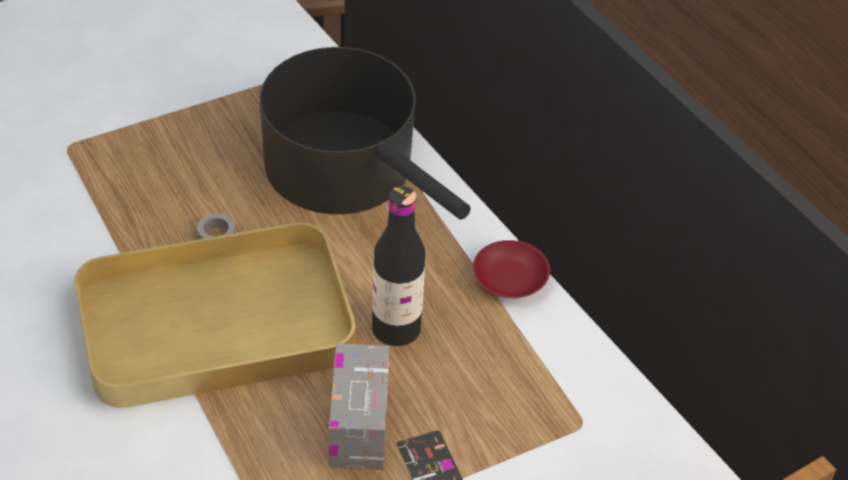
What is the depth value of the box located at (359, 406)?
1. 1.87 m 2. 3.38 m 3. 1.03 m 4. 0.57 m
1

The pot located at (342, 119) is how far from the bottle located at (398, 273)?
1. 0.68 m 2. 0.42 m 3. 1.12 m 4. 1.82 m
2

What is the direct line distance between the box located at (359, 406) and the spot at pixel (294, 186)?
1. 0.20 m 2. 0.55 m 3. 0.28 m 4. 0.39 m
4

